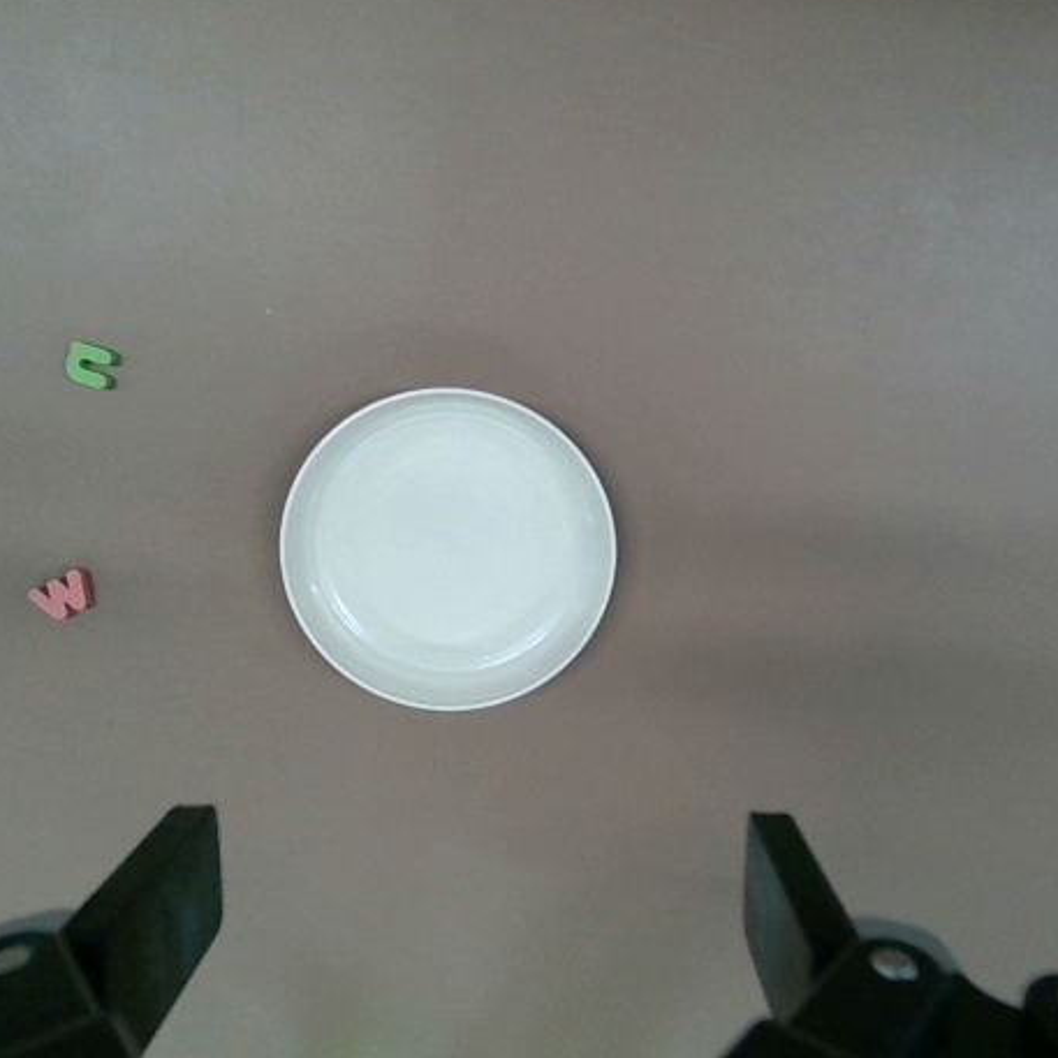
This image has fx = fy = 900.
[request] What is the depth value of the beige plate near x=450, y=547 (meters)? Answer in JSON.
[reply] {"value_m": 0.548}
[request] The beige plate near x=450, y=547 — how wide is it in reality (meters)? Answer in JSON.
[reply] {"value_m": 0.200}
